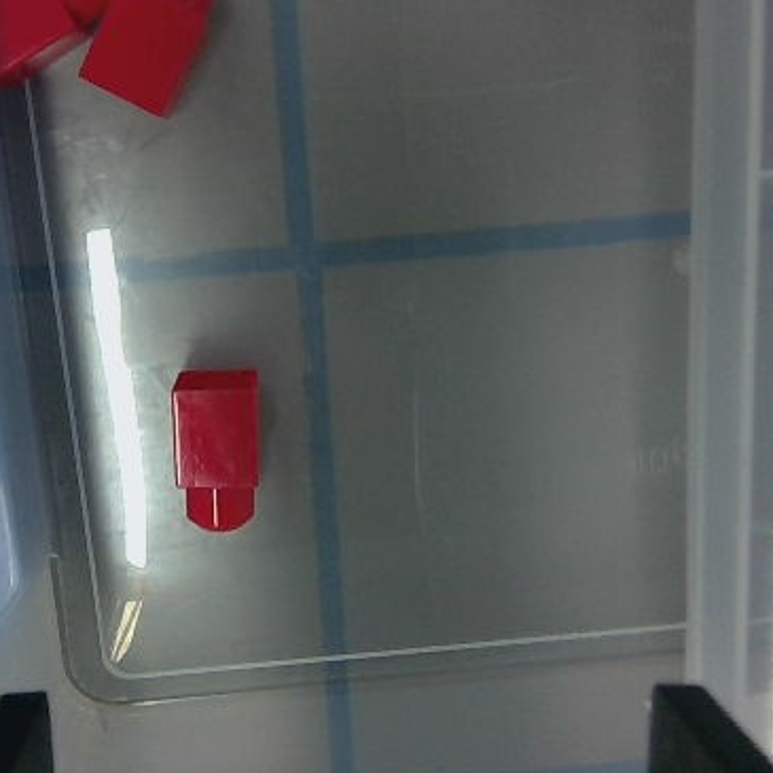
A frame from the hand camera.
est. length of the red block - 64 millimetres
object width the red block - 32 millimetres
